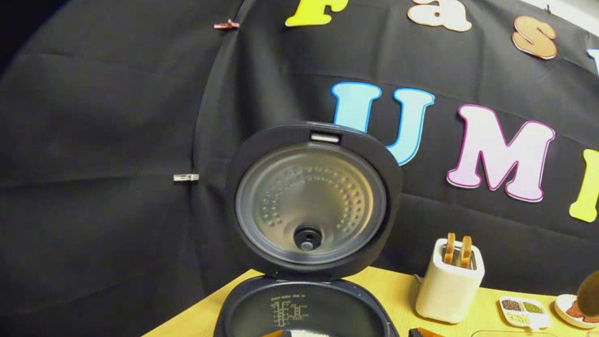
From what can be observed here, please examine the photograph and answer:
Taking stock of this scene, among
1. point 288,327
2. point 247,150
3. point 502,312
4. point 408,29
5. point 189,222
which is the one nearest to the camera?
point 247,150

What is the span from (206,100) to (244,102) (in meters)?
0.161

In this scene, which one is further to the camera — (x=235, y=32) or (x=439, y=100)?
(x=235, y=32)

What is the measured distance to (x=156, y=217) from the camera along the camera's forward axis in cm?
81.4

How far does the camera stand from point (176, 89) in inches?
33.33

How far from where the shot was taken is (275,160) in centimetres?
32.2

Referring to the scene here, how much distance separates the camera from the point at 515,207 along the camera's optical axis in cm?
61.7

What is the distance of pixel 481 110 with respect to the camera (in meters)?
0.680

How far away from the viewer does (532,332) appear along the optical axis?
30.0 cm

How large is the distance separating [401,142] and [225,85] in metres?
0.727

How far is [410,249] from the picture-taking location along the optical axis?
29.00 inches

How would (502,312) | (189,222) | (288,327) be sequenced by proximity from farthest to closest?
(189,222) → (502,312) → (288,327)

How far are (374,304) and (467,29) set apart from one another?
3.408ft

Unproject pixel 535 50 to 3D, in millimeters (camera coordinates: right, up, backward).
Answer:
(787, 571, -559)

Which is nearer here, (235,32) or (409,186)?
(409,186)

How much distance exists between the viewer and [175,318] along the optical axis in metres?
0.403

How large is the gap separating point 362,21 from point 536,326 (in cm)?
126.1

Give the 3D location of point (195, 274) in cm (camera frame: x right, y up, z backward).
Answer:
(-44.8, -46.2, -93.1)

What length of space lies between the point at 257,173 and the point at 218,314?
366 millimetres

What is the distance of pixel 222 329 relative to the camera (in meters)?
0.240

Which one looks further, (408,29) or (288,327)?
(408,29)

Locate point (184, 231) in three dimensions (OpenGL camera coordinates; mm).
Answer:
(-460, -253, -926)

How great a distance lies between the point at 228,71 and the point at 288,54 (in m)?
0.254
